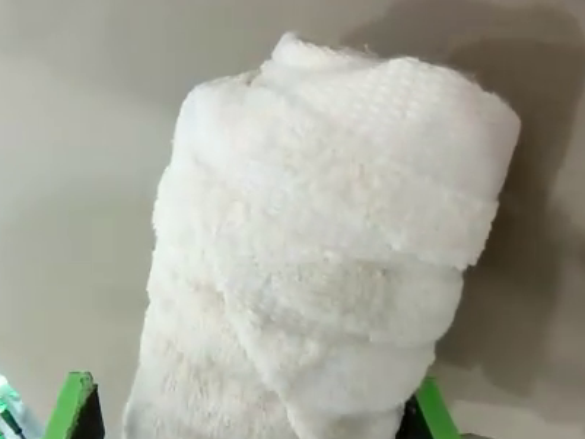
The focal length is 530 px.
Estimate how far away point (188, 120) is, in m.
0.10
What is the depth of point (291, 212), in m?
0.09
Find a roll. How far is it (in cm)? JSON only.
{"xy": [312, 328], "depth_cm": 10.2}
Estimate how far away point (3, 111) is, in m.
0.28
